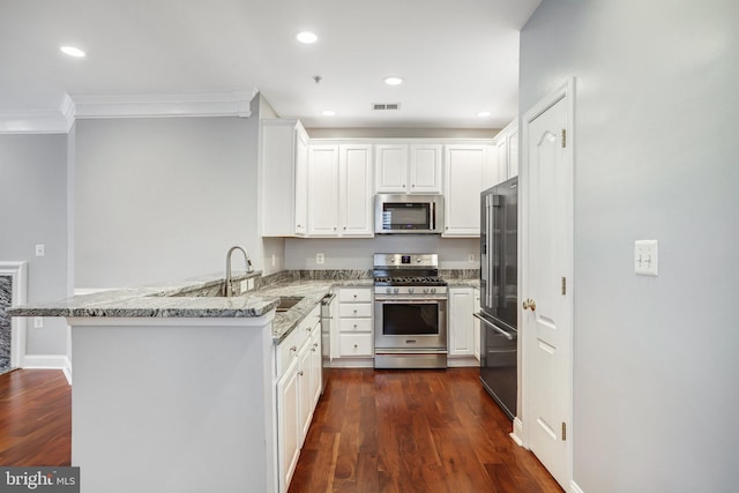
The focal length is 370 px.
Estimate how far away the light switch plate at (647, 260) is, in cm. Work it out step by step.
Endpoints: (646, 239), (646, 275)
Real size: about 12.5 cm
Apparent size = 275 - 239 = 36 px
Depth = focal length * real size / apparent size = 370 * 12.5 / 36 = 128.5 cm
